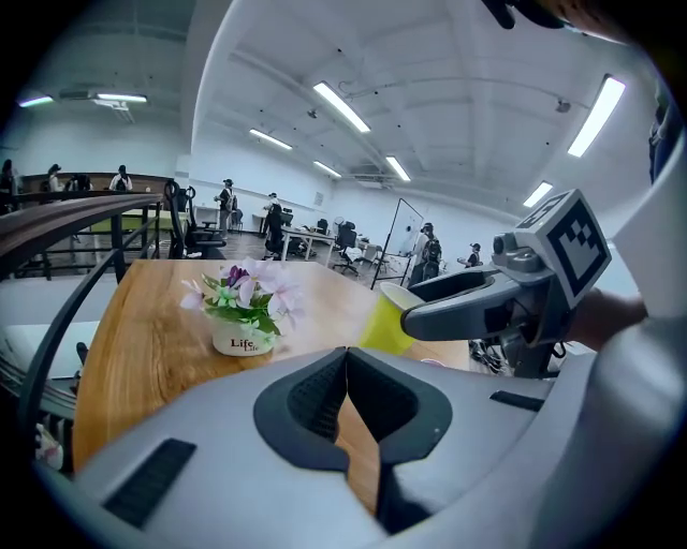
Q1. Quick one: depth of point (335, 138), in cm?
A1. 393.3 centimetres

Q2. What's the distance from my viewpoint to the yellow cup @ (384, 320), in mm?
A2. 150 millimetres

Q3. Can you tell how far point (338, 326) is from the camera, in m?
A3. 0.464 metres

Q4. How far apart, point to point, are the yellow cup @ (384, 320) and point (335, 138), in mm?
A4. 5454 millimetres

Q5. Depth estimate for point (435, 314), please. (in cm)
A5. 10.5 centimetres

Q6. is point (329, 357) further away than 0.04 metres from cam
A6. yes

